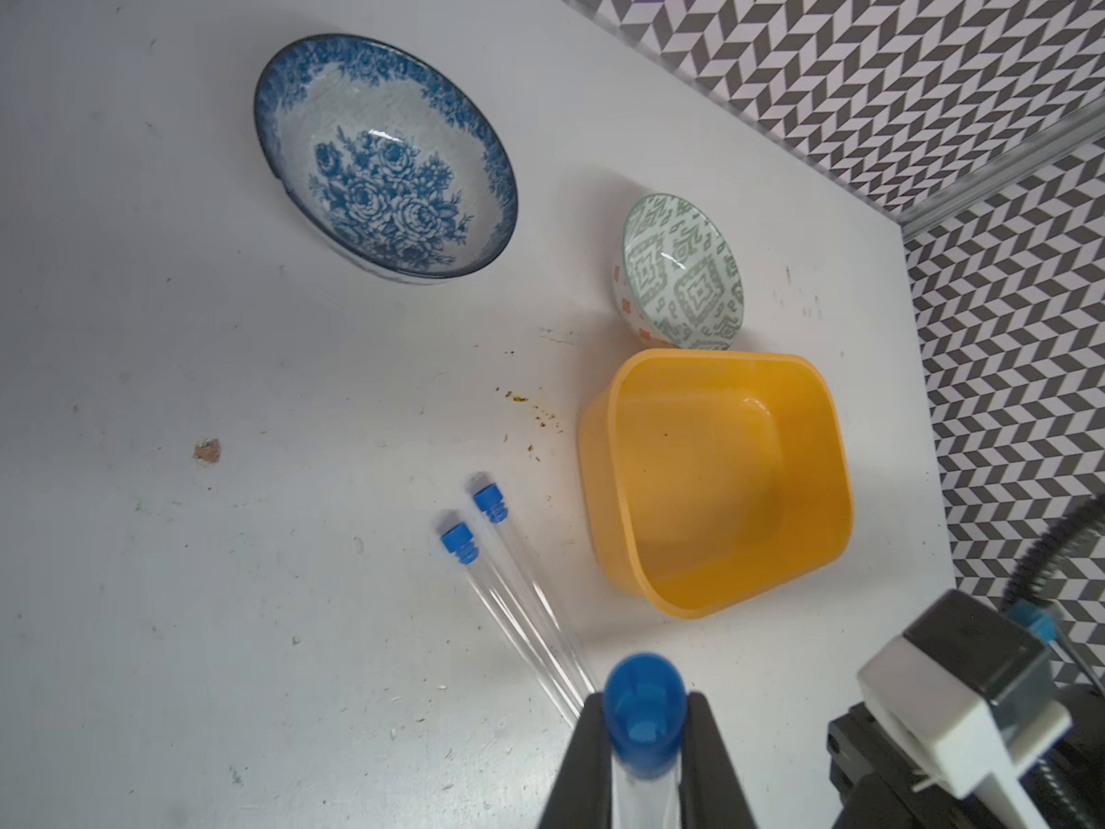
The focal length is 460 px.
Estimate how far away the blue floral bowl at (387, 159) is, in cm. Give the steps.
Real size ≈ 10.8 cm
Edge pixels: (315, 226), (455, 86)
Apparent size = √((455 − 315)² + (226 − 86)²) = 198 px
Distance from the camera = focal length × real size ÷ apparent size = 460 × 10.8 ÷ 198 = 25.1 cm
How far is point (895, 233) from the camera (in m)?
0.759
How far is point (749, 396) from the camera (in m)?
0.455
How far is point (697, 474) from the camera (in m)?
0.404
